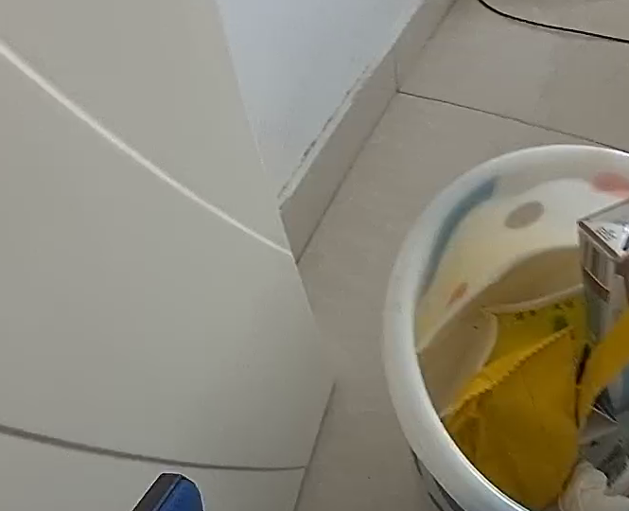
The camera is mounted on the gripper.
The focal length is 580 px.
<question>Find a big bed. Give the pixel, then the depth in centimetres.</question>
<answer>Not in this picture</answer>
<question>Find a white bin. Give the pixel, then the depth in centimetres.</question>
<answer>(448, 250), 25 cm</answer>
